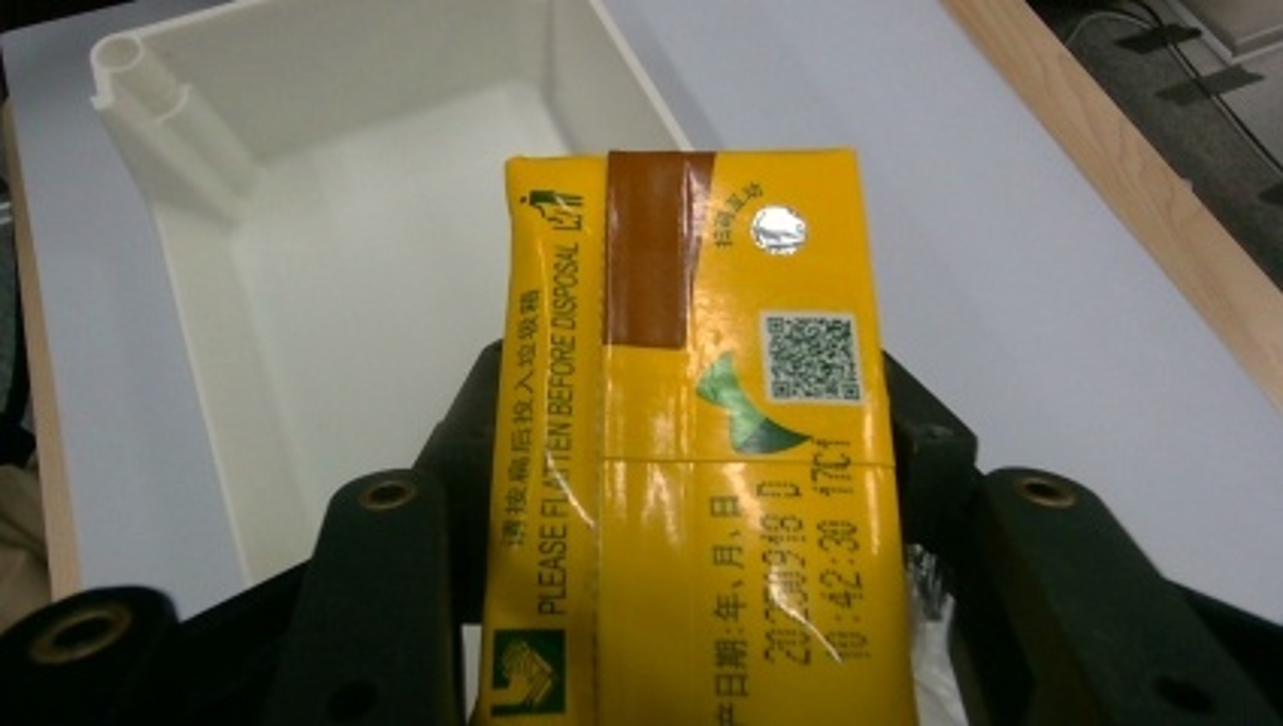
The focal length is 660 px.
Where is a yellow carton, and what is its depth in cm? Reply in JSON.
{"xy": [697, 582], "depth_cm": 6.9}
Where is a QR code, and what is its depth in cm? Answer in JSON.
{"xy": [809, 340], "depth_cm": 7.7}
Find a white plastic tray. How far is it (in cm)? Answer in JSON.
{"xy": [319, 122], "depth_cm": 31.9}
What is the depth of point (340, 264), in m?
0.31
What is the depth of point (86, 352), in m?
0.29
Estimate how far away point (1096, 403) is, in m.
0.29
